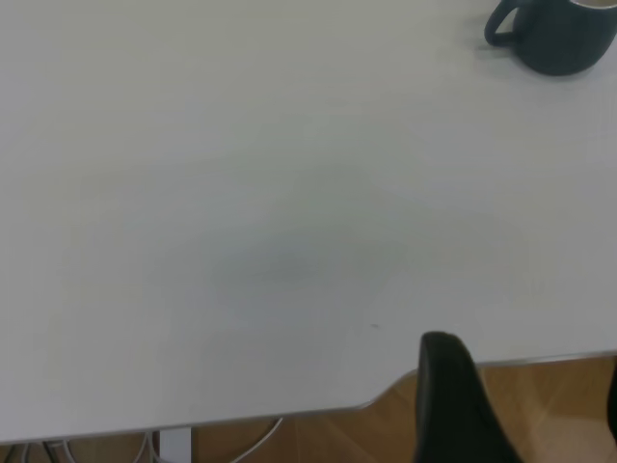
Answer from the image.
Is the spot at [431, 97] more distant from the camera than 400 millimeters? Yes.
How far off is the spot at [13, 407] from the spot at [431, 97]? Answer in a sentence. The distance separating the spot at [431, 97] and the spot at [13, 407] is roughly 439 millimeters.
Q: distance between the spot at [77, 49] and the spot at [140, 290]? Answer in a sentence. Between the spot at [77, 49] and the spot at [140, 290], the distance is 259 millimeters.
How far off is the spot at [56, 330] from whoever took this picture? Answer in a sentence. The estimated depth of the spot at [56, 330] from the camera is 459 millimeters.
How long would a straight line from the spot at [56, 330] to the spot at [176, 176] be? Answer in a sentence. The distance separating the spot at [56, 330] and the spot at [176, 176] is roughly 160 millimeters.
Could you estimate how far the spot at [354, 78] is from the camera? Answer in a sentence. The distance from the camera to the spot at [354, 78] comes out to 572 millimeters.
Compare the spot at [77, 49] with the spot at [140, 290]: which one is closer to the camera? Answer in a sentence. When the spot at [77, 49] and the spot at [140, 290] are compared by distance to the camera, the closer is the spot at [140, 290].
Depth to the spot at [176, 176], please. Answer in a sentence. Along the camera's viewing axis, the spot at [176, 176] is 520 millimeters out.
